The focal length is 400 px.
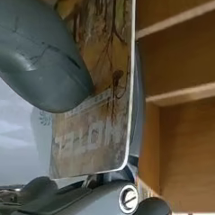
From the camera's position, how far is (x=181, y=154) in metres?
0.241

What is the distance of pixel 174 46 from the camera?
16.2cm

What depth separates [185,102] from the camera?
0.823 feet

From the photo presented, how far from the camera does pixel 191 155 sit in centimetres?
23.7

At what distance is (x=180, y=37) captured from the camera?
0.160 metres
